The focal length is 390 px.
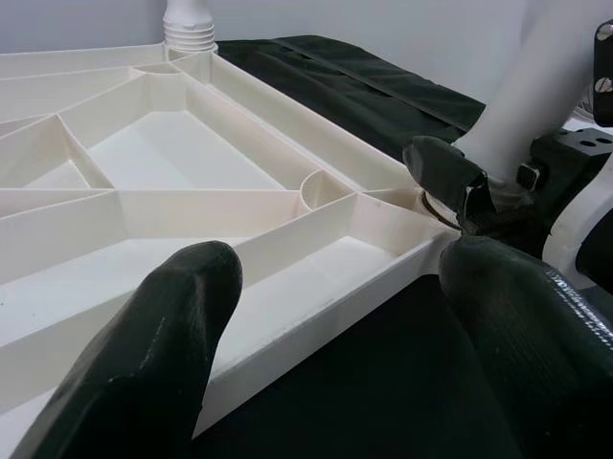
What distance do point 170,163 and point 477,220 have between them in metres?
0.21

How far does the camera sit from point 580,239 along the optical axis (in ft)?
0.45

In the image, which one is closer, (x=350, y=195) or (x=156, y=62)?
(x=350, y=195)

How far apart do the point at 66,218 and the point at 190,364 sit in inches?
6.21

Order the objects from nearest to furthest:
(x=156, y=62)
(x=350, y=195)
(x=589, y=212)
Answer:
(x=589, y=212), (x=350, y=195), (x=156, y=62)

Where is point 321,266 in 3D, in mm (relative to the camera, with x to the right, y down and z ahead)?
(6, 20, 217)

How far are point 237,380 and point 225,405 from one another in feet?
0.05

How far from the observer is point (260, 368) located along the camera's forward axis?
0.481 feet

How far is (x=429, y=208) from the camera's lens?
21.4 centimetres

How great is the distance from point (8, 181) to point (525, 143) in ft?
0.91

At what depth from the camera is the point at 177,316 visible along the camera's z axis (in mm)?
65

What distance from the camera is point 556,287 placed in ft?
0.22

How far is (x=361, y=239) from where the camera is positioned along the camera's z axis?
9.33 inches

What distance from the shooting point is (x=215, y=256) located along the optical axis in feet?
0.28

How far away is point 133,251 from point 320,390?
4.77 inches

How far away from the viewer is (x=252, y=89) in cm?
34.2

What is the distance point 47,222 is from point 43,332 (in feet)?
0.22

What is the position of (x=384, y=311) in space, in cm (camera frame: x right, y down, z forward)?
(3.9, 4.3, 20.6)

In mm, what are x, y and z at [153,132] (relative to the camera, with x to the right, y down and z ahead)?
(-126, -79, 314)

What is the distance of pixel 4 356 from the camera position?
0.430ft

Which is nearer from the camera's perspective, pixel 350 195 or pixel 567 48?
pixel 567 48

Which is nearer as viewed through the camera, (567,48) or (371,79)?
(567,48)

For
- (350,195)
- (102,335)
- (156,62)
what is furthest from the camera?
(156,62)
